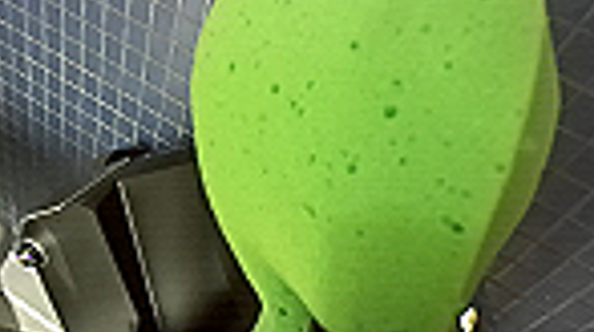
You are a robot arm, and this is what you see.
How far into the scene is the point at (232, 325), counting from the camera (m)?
About 0.463 metres.
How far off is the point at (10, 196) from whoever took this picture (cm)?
About 108.8 centimetres.
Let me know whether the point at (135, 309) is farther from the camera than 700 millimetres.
No.
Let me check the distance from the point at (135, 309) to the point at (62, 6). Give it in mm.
About 605 millimetres.
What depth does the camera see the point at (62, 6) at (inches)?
About 27.3 inches.
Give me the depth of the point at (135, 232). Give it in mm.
About 508 millimetres.
